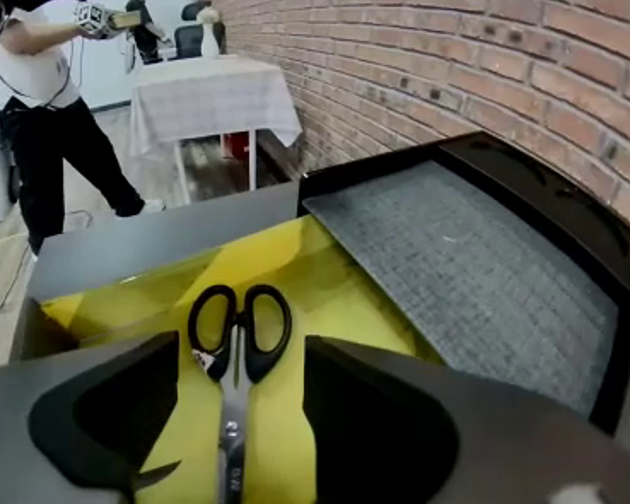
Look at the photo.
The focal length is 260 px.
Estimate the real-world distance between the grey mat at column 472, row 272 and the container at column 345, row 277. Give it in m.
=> around 0.091 metres
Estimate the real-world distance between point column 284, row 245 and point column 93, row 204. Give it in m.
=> around 1.885 metres
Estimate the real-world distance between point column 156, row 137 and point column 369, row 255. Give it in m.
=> around 1.095 metres
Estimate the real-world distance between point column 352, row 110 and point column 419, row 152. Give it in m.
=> around 0.835 metres
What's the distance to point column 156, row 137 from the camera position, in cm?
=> around 86.5 centimetres
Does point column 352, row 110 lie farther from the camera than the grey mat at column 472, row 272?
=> yes
